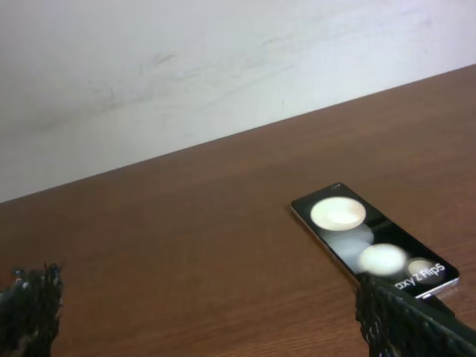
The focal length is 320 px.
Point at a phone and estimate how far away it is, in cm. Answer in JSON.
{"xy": [375, 249], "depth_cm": 29.7}
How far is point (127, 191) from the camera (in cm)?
54.7
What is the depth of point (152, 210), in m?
0.475
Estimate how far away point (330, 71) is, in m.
0.579
